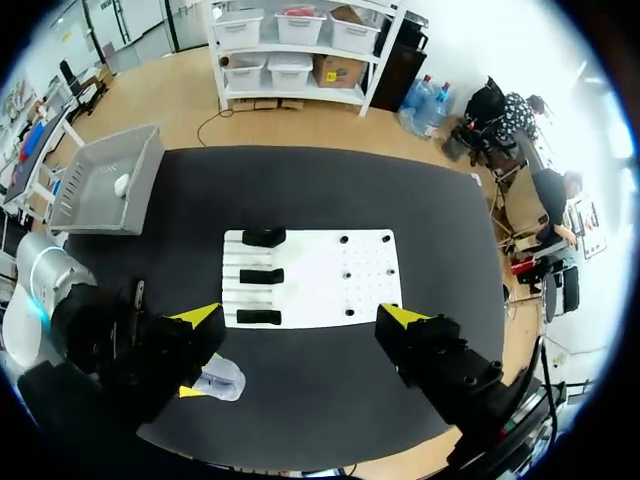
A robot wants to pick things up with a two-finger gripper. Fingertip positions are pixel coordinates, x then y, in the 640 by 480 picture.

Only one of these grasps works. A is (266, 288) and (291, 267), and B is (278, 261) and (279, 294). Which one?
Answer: B

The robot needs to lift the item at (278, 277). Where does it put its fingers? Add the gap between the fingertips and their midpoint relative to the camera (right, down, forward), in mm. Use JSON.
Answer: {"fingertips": [[262, 264], [263, 291]], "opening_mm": 41, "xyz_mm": [-68, 68, 310]}

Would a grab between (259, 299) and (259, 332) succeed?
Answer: Yes

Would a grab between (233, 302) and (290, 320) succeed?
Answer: Yes

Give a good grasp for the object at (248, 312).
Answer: [[259, 302], [260, 329]]

